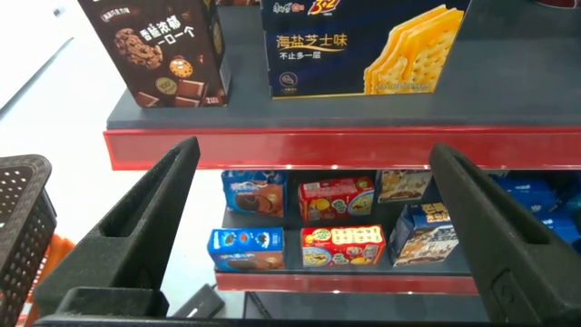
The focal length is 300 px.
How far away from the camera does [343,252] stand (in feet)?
1.711

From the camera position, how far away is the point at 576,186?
1.690 ft

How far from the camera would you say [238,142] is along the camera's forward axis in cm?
26.4

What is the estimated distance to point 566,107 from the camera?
26.1 cm

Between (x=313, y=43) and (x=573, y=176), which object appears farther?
(x=573, y=176)

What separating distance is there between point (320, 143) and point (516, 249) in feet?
0.624

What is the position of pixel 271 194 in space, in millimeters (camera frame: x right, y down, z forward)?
(-36, 55, 597)

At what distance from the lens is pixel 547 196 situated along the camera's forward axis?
50.0cm

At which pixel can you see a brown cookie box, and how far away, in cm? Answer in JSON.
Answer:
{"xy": [163, 50], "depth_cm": 23.6}

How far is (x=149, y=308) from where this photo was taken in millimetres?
64

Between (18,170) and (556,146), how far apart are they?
544 millimetres

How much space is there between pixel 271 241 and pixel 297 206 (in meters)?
0.135

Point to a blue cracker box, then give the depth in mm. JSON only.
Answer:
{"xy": [363, 45], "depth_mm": 233}

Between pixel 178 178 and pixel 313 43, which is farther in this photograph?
pixel 313 43

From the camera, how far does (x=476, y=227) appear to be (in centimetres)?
9.5

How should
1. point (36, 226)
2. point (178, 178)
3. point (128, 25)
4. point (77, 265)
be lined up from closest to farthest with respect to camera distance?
point (77, 265) → point (178, 178) → point (128, 25) → point (36, 226)

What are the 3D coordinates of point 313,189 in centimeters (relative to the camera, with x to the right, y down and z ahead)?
(4.7, 4.3, 58.0)

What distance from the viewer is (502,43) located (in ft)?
1.059

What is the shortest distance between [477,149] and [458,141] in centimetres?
2.0

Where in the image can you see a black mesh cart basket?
(23, 227)
